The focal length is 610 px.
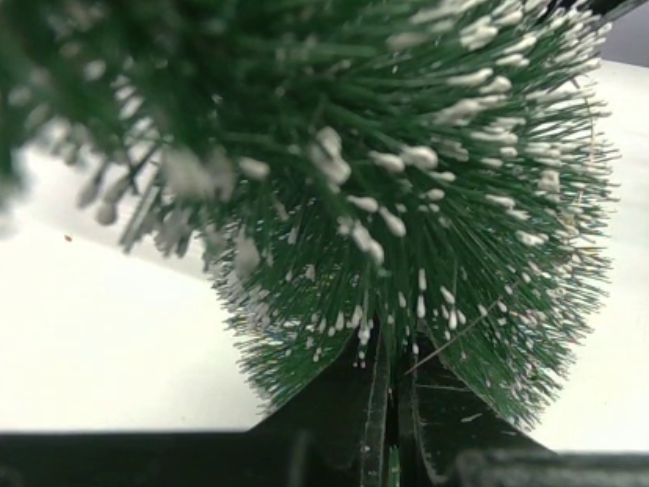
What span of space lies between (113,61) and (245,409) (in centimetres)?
37.0

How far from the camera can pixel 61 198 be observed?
571mm

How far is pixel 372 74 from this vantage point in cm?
9.1

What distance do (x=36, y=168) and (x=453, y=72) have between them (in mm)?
582

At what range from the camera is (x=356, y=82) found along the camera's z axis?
0.297ft

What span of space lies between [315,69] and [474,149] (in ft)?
0.103

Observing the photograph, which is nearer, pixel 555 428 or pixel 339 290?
pixel 339 290

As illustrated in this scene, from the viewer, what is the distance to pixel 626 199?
0.530 m

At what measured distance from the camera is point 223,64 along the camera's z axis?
0.084m

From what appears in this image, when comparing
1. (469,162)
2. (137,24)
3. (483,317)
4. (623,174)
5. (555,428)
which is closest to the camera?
(137,24)

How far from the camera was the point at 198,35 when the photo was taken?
0.081m

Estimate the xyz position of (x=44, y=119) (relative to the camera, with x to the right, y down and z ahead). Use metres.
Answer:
(-0.033, -0.015, 0.076)

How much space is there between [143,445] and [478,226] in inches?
3.32

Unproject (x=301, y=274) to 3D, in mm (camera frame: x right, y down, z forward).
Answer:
(-4, 6, 119)

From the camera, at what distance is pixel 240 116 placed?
0.087 meters

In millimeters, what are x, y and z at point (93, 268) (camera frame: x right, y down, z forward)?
(-185, 20, 513)

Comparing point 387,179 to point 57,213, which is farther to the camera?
point 57,213

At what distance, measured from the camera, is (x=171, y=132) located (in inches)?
3.32

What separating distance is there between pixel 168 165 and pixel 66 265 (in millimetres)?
471

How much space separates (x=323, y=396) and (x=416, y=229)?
34 mm

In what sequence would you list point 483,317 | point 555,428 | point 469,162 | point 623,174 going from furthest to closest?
point 623,174, point 555,428, point 483,317, point 469,162

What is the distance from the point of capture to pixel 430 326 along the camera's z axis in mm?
120
